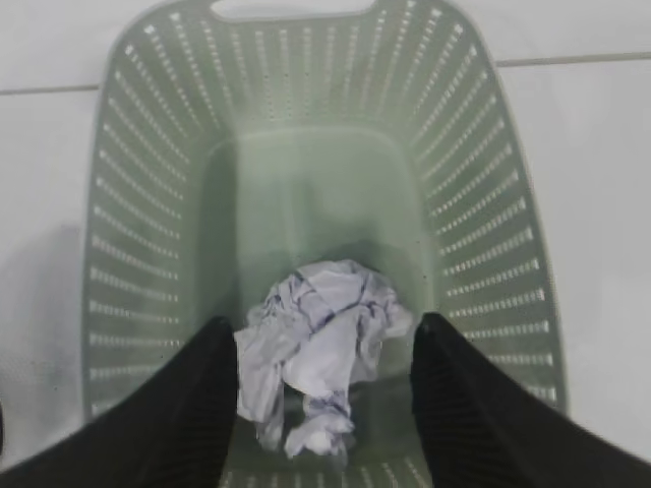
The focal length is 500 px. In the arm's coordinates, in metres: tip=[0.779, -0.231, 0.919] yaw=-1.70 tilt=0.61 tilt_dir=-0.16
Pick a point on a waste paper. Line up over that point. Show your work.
Waste paper: at (315, 351)
Where the gripper would land: (313, 325)
Error right in the image ~ 0.001 m
Error up in the image ~ -0.011 m
Image right, in the arm's axes = (cos(yaw), sin(yaw)) = (cos(-1.70), sin(-1.70)) = (-0.129, -0.992)
Image up, in the arm's axes = (-sin(yaw), cos(yaw)) = (0.992, -0.129)
Move = error right * image right + error up * image up = 0.001 * (-0.129, -0.992) + (-0.011) * (0.992, -0.129) = (-0.011, 0.000) m
New position = tip + move = (0.779, -0.231) + (-0.011, 0.000) = (0.768, -0.231) m
Distance to move = sqrt((-0.011)**2 + 0.000**2) = 0.011 m
Lined up already (within 0.02 m)? 0.011 < 0.02, so yes
